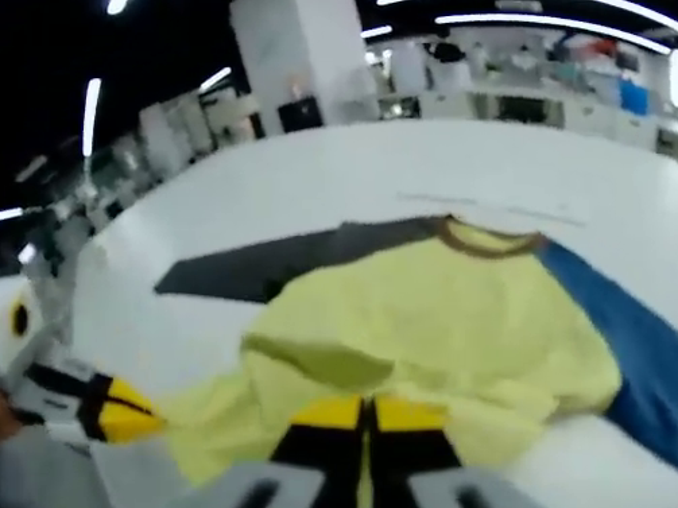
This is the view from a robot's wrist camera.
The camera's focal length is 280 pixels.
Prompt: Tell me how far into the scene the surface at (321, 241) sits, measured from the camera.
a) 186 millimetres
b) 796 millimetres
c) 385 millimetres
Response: c

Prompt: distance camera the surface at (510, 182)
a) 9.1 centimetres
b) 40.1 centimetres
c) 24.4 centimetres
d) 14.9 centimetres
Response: b

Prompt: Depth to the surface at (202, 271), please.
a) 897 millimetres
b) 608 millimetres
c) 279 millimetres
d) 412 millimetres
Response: d

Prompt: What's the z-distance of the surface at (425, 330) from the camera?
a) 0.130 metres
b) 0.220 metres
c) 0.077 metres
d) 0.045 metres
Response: b

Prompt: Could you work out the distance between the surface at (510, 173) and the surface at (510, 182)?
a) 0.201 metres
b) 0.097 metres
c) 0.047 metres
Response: c

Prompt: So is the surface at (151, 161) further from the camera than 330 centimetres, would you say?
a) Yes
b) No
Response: a

